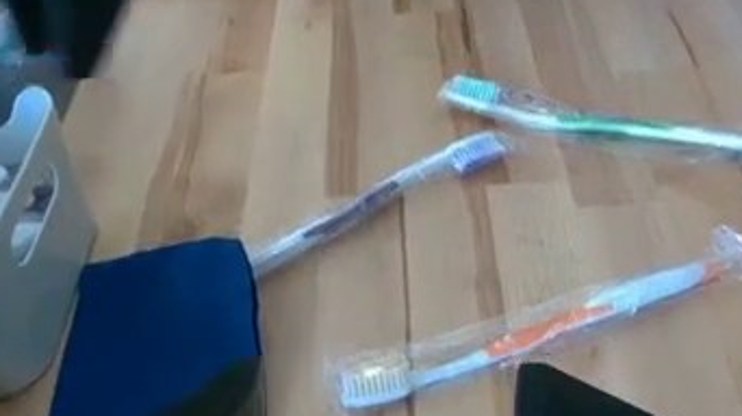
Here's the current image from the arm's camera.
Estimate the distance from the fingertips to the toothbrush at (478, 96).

13.3 in

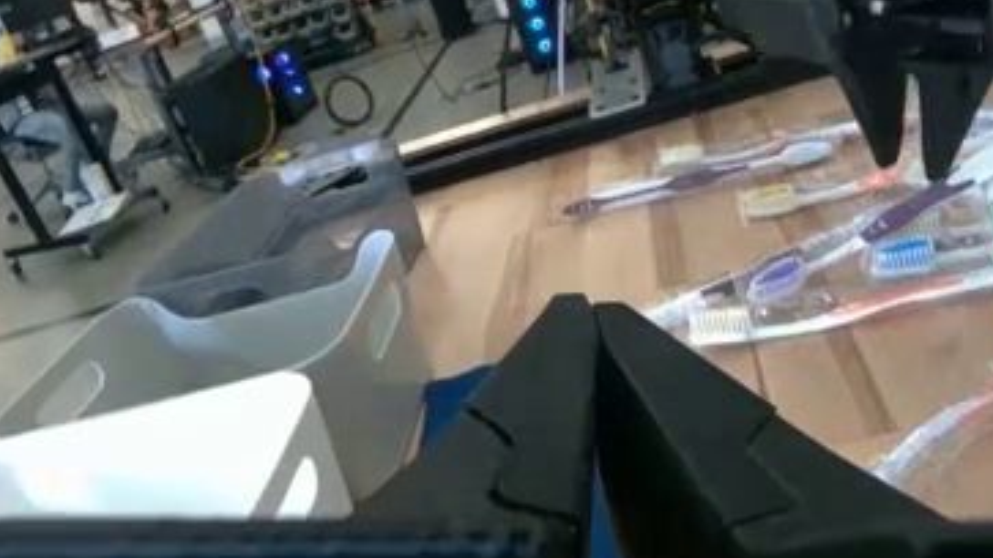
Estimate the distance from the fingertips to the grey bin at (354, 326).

12.5 in

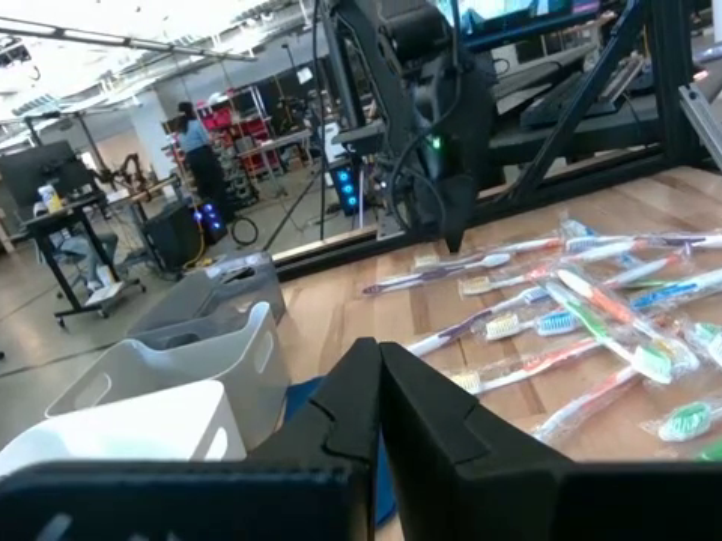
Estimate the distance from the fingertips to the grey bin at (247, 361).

12.5 in

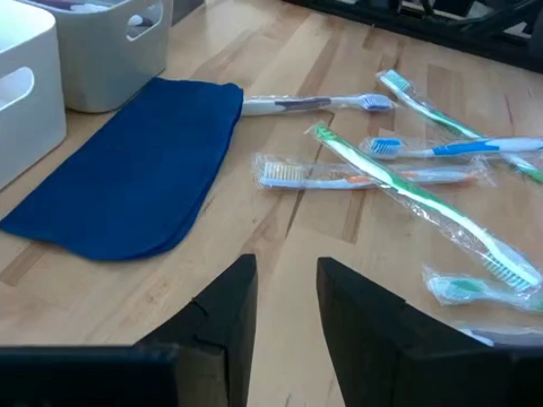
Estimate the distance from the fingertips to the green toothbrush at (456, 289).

5.7 in

